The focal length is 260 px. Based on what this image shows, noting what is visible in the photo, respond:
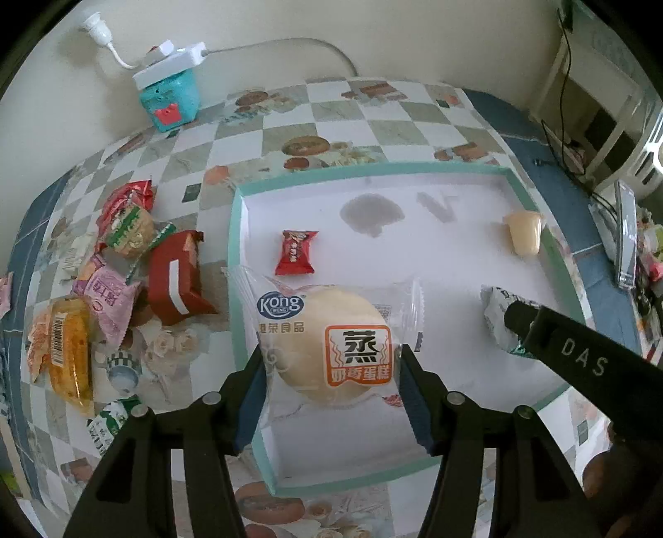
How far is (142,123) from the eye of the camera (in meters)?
0.297

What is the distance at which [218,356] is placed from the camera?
0.169 m

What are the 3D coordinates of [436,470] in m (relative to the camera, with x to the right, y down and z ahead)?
(0.077, 0.135, 0.136)

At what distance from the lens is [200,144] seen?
26.2 cm

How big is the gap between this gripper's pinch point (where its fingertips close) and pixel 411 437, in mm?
92

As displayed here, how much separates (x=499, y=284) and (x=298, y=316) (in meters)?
0.184

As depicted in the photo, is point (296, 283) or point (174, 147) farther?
point (174, 147)

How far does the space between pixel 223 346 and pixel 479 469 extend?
17.3cm

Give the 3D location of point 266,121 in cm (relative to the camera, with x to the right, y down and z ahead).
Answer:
(-8.3, -21.2, 27.4)

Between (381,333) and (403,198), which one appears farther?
(403,198)

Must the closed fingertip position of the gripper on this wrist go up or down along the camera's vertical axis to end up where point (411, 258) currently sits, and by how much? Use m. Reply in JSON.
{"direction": "up", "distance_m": 0.056}

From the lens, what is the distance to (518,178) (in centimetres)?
20.4

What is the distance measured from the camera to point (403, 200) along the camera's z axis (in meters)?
0.219

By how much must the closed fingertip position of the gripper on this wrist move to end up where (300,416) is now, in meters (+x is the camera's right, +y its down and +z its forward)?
(-0.020, 0.053, 0.023)

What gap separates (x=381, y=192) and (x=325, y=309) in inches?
6.35

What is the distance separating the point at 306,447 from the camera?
145mm

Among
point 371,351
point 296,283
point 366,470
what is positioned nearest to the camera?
point 371,351

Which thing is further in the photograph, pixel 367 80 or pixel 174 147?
pixel 367 80

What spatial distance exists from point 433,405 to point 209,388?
0.507ft

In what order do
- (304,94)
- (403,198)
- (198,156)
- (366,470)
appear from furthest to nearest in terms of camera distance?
(304,94)
(198,156)
(403,198)
(366,470)

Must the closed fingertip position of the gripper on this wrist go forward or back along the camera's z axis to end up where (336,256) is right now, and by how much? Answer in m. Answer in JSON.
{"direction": "forward", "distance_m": 0.066}

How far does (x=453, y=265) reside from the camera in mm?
195

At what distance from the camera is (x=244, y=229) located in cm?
19.8

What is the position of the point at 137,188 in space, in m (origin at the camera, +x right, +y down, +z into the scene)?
(-0.211, -0.106, 0.204)

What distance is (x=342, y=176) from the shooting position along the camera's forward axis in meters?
0.206

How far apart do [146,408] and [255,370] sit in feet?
0.149

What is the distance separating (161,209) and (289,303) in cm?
22.2
